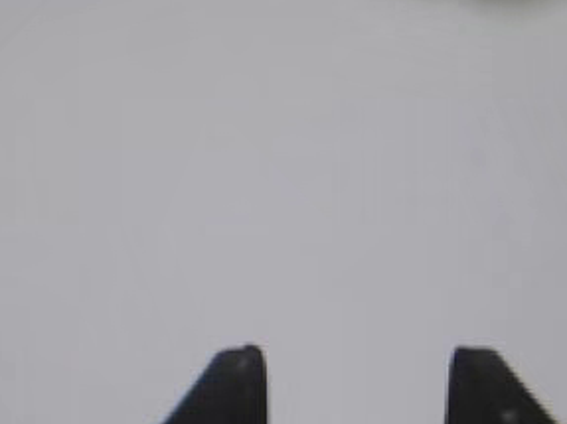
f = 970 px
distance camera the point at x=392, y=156 45.7 cm
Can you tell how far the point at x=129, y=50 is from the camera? 52.0 cm
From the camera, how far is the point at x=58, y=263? 43.9 cm
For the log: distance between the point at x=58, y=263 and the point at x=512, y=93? 23.1 cm
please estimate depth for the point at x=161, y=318 41.6 cm
